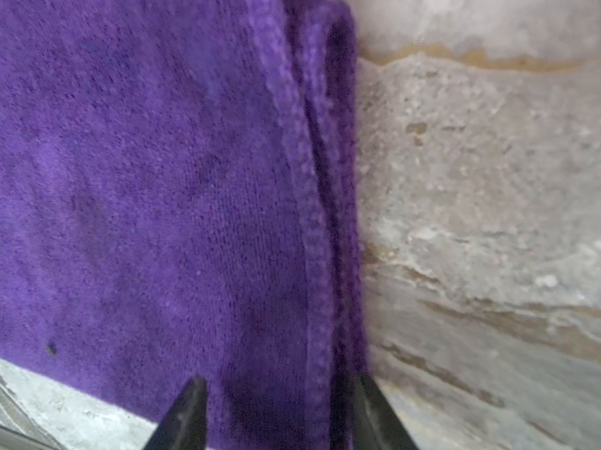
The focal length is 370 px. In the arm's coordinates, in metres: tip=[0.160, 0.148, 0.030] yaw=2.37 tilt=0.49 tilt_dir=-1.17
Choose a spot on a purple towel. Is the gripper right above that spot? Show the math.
Purple towel: at (69, 109)
Spot straight below the gripper: (293, 365)
Offset right in the picture ≈ -0.069 m
Offset up in the picture ≈ 0.065 m
Picture right, in the arm's axes = (cos(yaw), sin(yaw)) = (cos(2.37), sin(2.37)) = (-0.717, 0.697)
Picture up, in the arm's axes = (-sin(yaw), cos(yaw)) = (-0.697, -0.717)
Move = offset right * picture right + offset up * picture up = -0.069 * (-0.717, 0.697) + 0.065 * (-0.697, -0.717) = (0.004, -0.095) m
New position = tip + move = (0.160, 0.148) + (0.004, -0.095) = (0.164, 0.053) m
Distance to move = sqrt(0.004^2 + (-0.095)^2) = 0.095 m
Lined up (within 0.02 m)? 0.095 >= 0.02, so no
